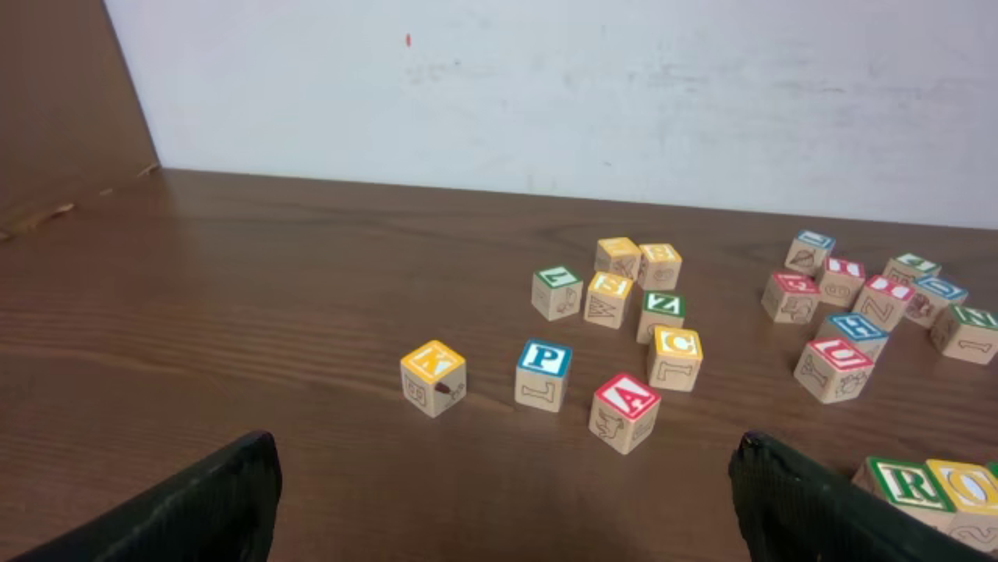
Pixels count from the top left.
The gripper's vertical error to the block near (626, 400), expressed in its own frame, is 11.9 cm down.
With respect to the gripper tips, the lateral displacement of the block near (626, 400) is 7.2 cm to the right.
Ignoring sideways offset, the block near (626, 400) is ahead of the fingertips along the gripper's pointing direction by 16.3 cm.
